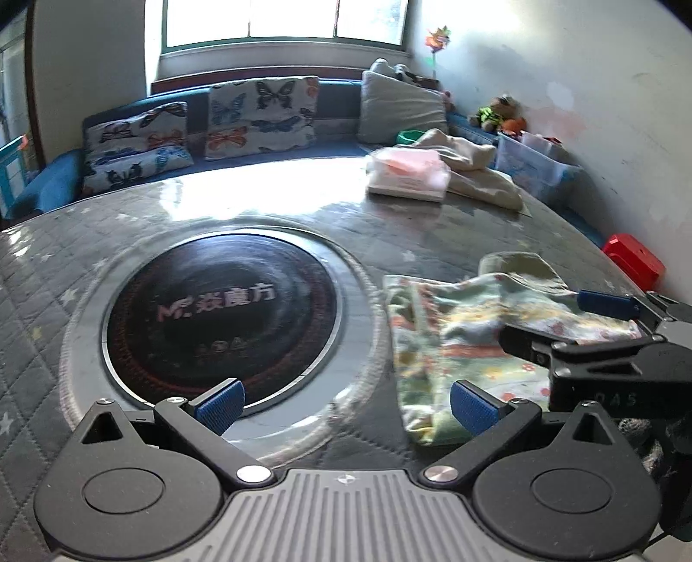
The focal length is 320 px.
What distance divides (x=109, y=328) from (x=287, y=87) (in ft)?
5.591

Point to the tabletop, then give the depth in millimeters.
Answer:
[242, 195], 431 millimeters

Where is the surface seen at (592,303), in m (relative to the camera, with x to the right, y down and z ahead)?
(0.194, 0.000, 0.201)

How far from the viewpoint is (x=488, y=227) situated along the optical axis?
429 mm

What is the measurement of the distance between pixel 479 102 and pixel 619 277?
1.968 meters

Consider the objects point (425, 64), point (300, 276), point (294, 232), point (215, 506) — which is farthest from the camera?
point (425, 64)

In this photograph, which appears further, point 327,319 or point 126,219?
point 126,219

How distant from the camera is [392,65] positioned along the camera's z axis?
2.190 meters

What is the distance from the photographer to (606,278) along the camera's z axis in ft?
1.240

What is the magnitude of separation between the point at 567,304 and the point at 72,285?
557 millimetres

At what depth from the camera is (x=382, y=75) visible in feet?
5.316

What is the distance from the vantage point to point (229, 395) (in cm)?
11.8

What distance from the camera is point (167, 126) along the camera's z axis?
1.292 metres

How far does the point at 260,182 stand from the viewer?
0.467 m

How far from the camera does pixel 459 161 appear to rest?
51.0 centimetres

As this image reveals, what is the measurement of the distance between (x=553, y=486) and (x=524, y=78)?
2170 mm

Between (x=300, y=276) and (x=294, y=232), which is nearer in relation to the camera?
(x=300, y=276)

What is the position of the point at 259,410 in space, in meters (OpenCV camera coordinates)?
(-0.061, 0.073, 0.208)
